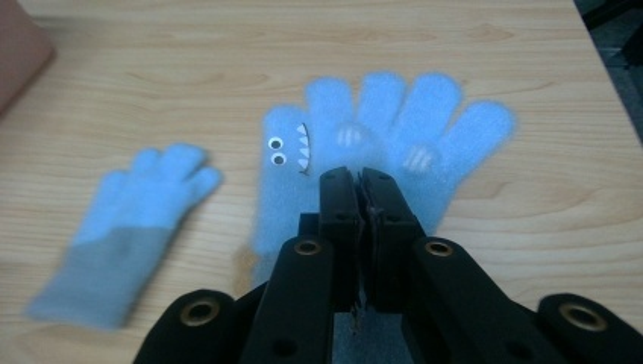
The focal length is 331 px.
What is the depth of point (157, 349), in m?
0.049
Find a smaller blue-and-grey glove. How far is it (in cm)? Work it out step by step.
Position in the image: (125, 228)
Edge pixels: (65, 322), (186, 144)
Size in the image = sqrt((186 - 65)^2 + (322 - 144)^2) = 215 px
Real size: about 12.9 cm
Depth = focal length * real size / size in the image = 331 * 12.9 / 215 = 19.9 cm
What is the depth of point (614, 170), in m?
0.212
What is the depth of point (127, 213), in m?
0.212
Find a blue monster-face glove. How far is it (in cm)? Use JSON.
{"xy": [387, 120], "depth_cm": 23.0}
